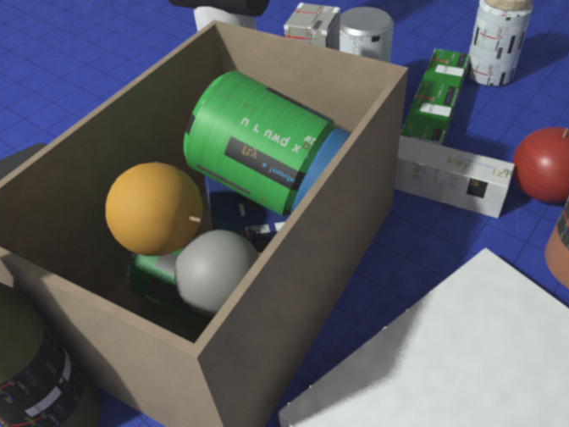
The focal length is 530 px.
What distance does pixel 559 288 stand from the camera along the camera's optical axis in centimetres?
48.0

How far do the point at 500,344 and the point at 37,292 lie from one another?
341mm

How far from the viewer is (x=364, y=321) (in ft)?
1.548

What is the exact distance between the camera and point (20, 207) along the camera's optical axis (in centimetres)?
38.9

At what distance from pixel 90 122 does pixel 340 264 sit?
233 mm

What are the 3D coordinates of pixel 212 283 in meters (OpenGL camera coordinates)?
(-0.049, -0.048, -0.365)

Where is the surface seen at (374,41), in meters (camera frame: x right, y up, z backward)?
(0.102, 0.193, -0.590)

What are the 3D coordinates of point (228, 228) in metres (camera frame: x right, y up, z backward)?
(-0.045, -0.012, -0.431)

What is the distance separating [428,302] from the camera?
0.448m

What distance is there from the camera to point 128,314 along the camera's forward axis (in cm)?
29.2

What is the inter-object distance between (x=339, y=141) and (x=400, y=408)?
20.3 cm

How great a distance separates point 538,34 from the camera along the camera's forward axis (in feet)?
2.603

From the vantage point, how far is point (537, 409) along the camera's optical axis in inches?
14.91

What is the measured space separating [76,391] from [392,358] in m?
0.237

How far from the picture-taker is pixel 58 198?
41.6 centimetres

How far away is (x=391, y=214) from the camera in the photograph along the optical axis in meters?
0.558

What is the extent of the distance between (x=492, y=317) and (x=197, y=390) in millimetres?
257
